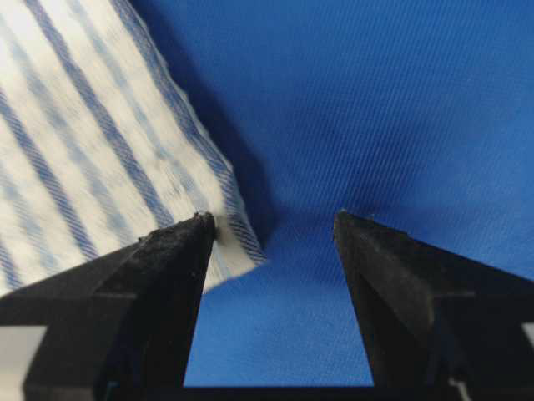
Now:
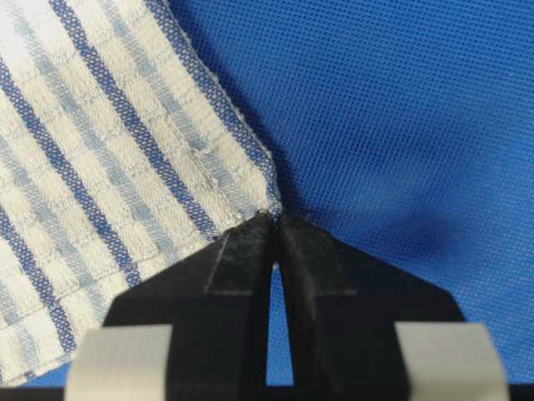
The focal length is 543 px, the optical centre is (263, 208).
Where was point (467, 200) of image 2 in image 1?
[436, 194]
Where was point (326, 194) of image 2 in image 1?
[306, 195]
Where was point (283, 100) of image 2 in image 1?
[261, 112]
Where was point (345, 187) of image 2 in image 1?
[323, 188]
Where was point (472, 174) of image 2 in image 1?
[439, 169]
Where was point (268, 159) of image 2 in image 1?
moved
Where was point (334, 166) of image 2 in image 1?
[312, 169]
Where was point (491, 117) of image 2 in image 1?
[452, 116]
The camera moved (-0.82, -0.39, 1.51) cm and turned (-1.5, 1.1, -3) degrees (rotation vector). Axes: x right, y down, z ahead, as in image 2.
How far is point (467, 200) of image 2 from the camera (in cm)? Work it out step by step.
Match in image 1: (436, 194)
Lens distortion: small
With the camera's turn undone = (436, 194) rotated by (1.5, -1.1, 3) degrees = (426, 189)
Shift in x = 426 − 467 = -41 px
Pixels from centre = 426 − 263 = 163 px
Depth = (focal length × move right − pixels from centre × move ahead) ÷ shift = (543 × (-0.82) − 163 × 1.51) ÷ (-41) = (-445.26 − 246.13) ÷ (-41) = -691.39 ÷ (-41) = 16.9 cm
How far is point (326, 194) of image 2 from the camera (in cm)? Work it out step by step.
Match in image 1: (306, 195)
Lens distortion: small
With the camera's turn undone = (306, 195) rotated by (1.5, -1.1, 3) degrees = (297, 183)
Shift in x = 297 − 326 = -29 px
Pixels from centre = 297 − 263 = 34 px
Depth = (focal length × move right − pixels from centre × move ahead) ÷ shift = (543 × (-0.82) − 34 × 1.51) ÷ (-29) = (-445.26 − 51.34) ÷ (-29) = -496.6 ÷ (-29) = 17.1 cm
